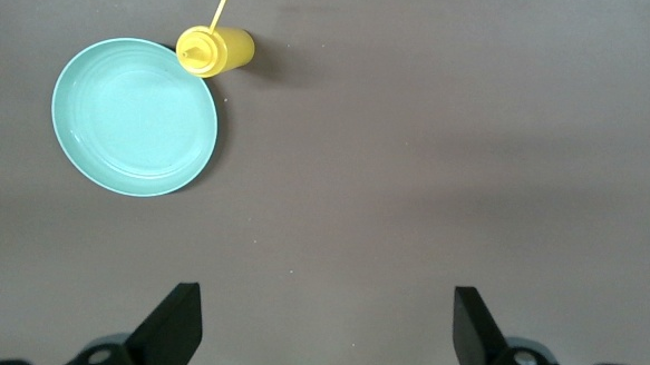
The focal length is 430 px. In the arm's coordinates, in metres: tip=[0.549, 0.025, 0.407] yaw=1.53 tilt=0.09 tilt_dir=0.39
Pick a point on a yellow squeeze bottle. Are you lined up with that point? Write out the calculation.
Yellow squeeze bottle: pixel (212, 50)
Spot straight below the gripper: (336, 123)
Gap right in the picture: about -0.110 m
Gap up in the picture: about 0.095 m
Picture right, in the arm's axes = (cos(yaw), sin(yaw)) = (cos(1.53), sin(1.53)) = (0.041, 0.999)
Picture up, in the arm's axes = (-sin(yaw), cos(yaw)) = (-0.999, 0.041)
Move = gap right * picture right + gap up * picture up = -0.110 * (0.041, 0.999) + 0.095 * (-0.999, 0.041) = (-0.099, -0.106) m
Goal = tip + move = (0.549, 0.025) + (-0.099, -0.106) = (0.450, -0.081) m
Length of the move = sqrt((-0.099)^2 + (-0.106)^2) = 0.145 m
Lined up (within 0.02 m)? 0.145 >= 0.02, so no
